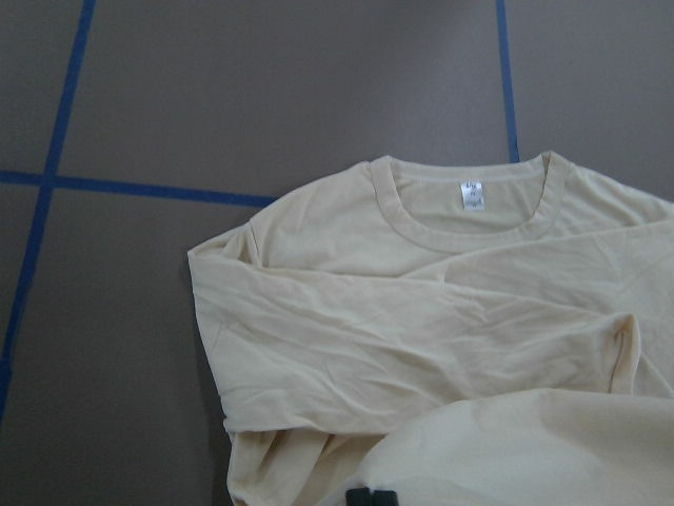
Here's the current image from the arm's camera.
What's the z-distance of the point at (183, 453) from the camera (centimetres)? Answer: 34.6
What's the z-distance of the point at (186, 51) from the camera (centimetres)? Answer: 44.1
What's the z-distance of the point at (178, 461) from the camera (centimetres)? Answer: 34.4
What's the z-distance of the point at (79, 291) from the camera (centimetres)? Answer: 36.6
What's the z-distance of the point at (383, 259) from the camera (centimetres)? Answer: 41.3
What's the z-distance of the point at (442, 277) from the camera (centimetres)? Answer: 41.4
